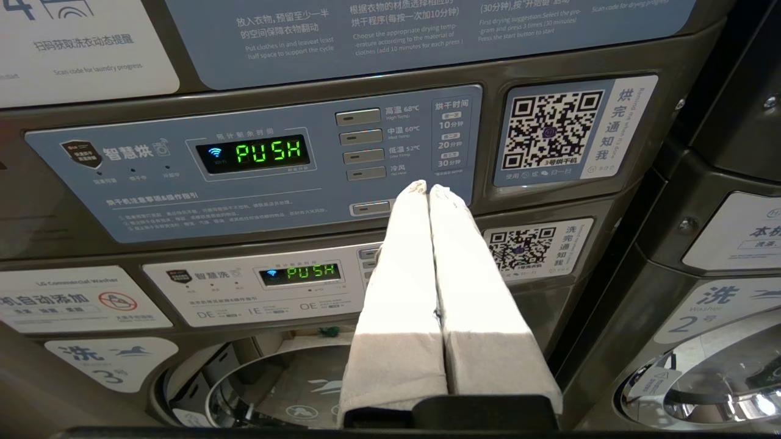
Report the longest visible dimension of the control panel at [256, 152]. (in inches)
10.9 inches
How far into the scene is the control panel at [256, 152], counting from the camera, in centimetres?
26.1 centimetres
